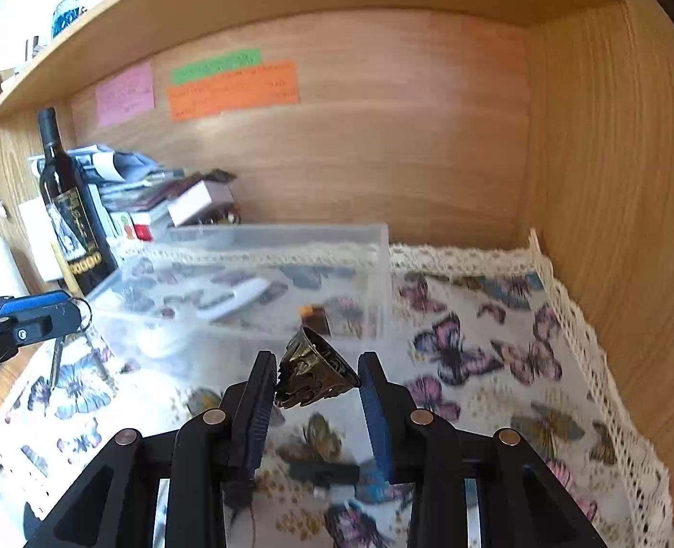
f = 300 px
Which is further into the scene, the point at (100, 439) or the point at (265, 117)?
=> point at (265, 117)
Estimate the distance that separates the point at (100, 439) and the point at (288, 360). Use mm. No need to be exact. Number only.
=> 200
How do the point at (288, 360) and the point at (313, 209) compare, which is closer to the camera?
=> point at (288, 360)
